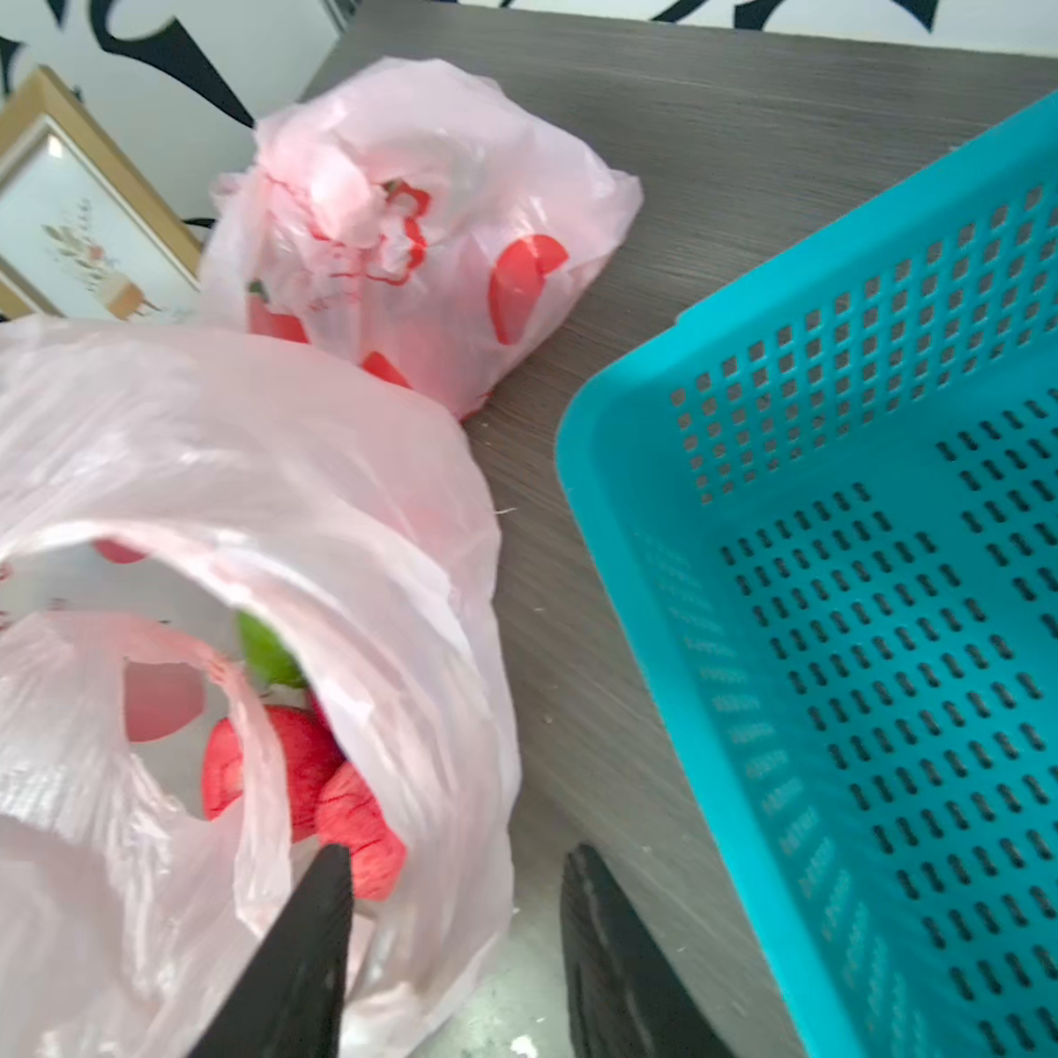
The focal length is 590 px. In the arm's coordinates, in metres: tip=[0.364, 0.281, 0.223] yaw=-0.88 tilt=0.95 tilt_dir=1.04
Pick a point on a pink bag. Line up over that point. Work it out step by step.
Pink bag: pixel (423, 222)
Where the gripper would land: (669, 831)
Gap right in the picture ~ -0.061 m
Gap up in the picture ~ 0.243 m
Picture right, in the arm's axes = (cos(yaw), sin(yaw)) = (cos(-0.88), sin(-0.88)) = (0.637, -0.771)
Picture up, in the arm's axes = (-sin(yaw), cos(yaw)) = (0.771, 0.637)
Move = gap right * picture right + gap up * picture up = -0.061 * (0.637, -0.771) + 0.243 * (0.771, 0.637) = (0.148, 0.202) m
Goal = tip + move = (0.364, 0.281) + (0.148, 0.202) = (0.512, 0.483) m
Distance to move = sqrt(0.148**2 + 0.202**2) = 0.250 m
Lined up already (within 0.02 m)? 0.250 >= 0.02, so no
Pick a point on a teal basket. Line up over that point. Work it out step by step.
Teal basket: pixel (958, 479)
Where the gripper would land: (669, 831)
Gap right in the picture ~ 0.139 m
Gap up in the picture ~ 0.133 m
Picture right, in the arm's axes = (cos(yaw), sin(yaw)) = (cos(-0.88), sin(-0.88)) = (0.637, -0.771)
Picture up, in the arm's axes = (-sin(yaw), cos(yaw)) = (0.771, 0.637)
Move = gap right * picture right + gap up * picture up = 0.139 * (0.637, -0.771) + 0.133 * (0.771, 0.637) = (0.191, -0.022) m
Goal = tip + move = (0.364, 0.281) + (0.191, -0.022) = (0.555, 0.259) m
Distance to move = sqrt(0.191**2 + (-0.022)**2) = 0.192 m
Lined up already (within 0.02 m)? 0.192 >= 0.02, so no
